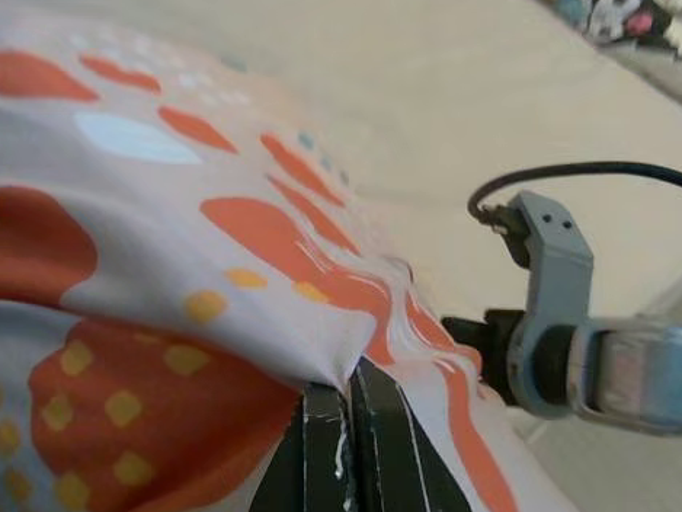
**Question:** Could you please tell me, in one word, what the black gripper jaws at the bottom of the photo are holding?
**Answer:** Fabric

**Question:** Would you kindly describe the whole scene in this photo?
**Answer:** A black gripper at the bottom is pinching a piece of white fabric printed with orange shapes and yellow spots. On the right, a grey mechanical arm with a black cable reaches in beside the cloth. The background is a plain, pale beige surface, with a small multicoloured patch in the top right corner.

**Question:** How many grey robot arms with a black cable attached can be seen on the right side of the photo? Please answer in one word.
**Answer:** One

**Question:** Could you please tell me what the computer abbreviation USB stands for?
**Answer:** Universal Serial Bus

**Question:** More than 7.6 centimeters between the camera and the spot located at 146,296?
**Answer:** Yes.

